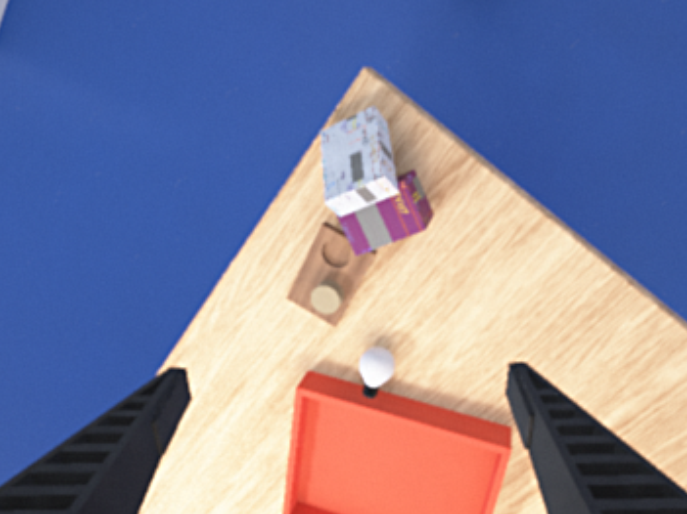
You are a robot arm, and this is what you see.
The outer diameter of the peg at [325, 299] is 3.1 centimetres.
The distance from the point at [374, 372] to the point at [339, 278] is 10.2 centimetres.
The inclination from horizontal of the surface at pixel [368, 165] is 46°.
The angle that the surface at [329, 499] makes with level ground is 1°.
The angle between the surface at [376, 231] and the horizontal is 0°.
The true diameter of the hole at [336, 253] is 3.1 centimetres.
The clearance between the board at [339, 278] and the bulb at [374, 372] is 4.1 centimetres.
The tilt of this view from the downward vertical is 27°.
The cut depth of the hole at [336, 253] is 0.6 centimetres.
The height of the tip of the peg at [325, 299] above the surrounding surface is 1.6 centimetres.
